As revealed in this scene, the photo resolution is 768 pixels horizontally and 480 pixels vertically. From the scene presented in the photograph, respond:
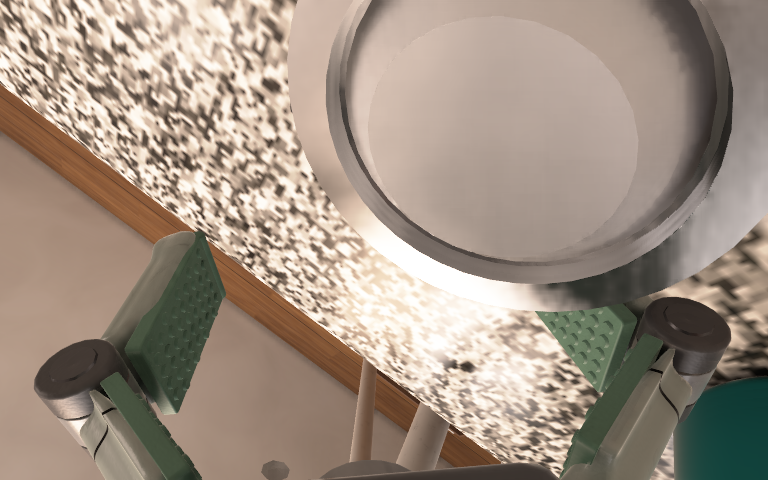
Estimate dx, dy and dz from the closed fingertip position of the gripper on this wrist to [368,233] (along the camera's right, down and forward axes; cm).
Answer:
(0.1, -0.4, -6.0)

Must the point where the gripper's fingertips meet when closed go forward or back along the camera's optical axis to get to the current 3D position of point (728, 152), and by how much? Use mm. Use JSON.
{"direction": "back", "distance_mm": 90}

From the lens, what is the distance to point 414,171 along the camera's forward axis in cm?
6.0

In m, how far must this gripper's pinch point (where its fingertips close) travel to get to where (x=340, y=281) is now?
0.086

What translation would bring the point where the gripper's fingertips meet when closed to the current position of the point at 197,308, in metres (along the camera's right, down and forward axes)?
(-0.047, 0.016, -0.016)

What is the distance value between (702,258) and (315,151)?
54mm

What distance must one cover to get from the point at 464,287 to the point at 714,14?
0.048 m

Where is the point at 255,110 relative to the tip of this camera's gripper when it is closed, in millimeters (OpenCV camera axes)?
(-45, -52, 33)

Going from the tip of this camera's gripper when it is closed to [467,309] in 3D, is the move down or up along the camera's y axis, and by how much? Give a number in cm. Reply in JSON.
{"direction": "down", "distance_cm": 2.7}

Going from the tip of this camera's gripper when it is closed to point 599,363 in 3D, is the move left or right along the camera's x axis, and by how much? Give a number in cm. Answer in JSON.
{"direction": "right", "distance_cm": 5.2}

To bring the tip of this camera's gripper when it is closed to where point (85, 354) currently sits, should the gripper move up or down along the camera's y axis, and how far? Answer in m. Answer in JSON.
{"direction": "down", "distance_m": 0.021}

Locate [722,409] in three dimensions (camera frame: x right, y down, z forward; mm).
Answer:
(113, 57, 150)

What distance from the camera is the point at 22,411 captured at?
1780 millimetres

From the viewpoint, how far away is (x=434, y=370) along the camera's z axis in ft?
0.770

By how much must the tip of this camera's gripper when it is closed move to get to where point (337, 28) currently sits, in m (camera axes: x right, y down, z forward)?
(-0.003, -0.029, -0.081)

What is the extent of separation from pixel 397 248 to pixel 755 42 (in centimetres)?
5.1

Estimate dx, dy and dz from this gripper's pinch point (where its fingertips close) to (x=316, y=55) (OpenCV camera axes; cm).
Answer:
(-0.6, -2.7, -7.8)

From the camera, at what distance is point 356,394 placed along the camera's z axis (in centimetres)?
250.0

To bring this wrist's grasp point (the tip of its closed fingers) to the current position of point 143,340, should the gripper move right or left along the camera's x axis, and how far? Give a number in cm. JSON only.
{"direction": "left", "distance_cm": 4.8}

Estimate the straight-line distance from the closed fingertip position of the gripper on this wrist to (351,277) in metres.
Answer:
0.078
